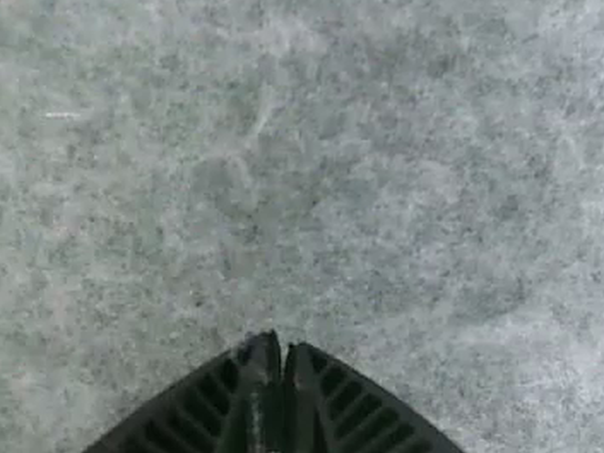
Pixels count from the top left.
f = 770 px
* **nearer to lens (pixel (x=308, y=317) / pixel (x=437, y=443)):** Pixel (x=437, y=443)
* **depth reading for pixel (x=432, y=178):** 14 centimetres
* **camera range to pixel (x=112, y=171):** 14 centimetres
* **depth reading for pixel (x=527, y=129):** 14 centimetres
